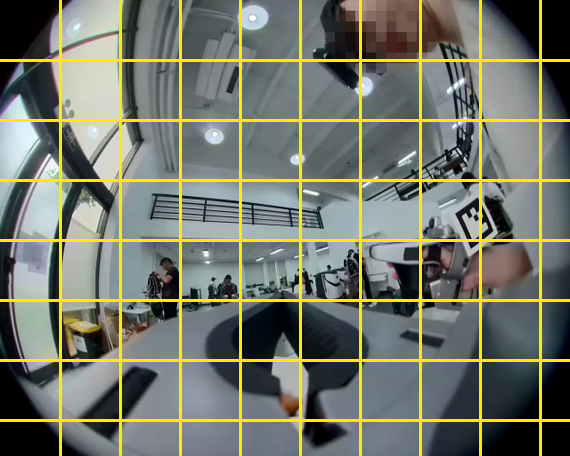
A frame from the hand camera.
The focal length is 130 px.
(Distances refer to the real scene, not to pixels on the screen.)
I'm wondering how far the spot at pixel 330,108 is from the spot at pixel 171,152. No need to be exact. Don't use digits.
eighteen feet
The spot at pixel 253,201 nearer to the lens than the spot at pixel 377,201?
no
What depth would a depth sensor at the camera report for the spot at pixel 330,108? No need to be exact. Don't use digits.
twelve feet
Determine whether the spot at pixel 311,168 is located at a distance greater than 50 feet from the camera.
no
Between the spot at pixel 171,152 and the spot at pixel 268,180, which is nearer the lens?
the spot at pixel 171,152
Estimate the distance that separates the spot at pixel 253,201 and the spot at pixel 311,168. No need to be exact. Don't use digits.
thirteen feet
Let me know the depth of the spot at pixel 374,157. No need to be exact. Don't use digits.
twenty feet
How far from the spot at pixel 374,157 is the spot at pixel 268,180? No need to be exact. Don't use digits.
nineteen feet
